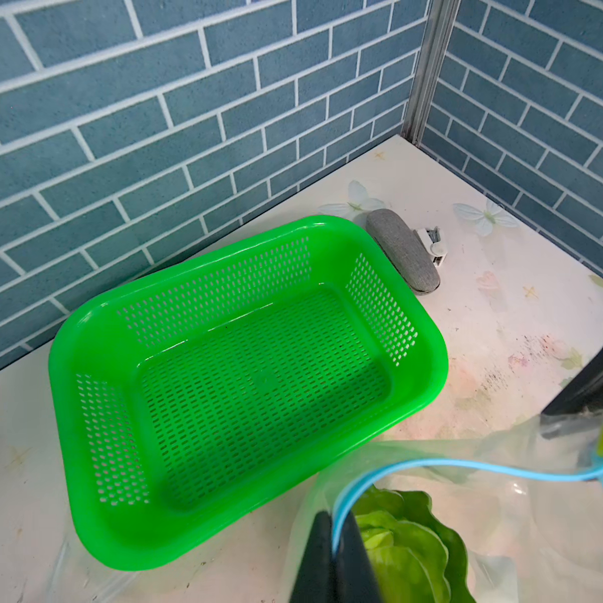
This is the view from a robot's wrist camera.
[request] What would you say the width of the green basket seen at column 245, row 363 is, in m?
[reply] ~0.259 meters
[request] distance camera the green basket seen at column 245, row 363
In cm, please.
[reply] ~43.8 centimeters
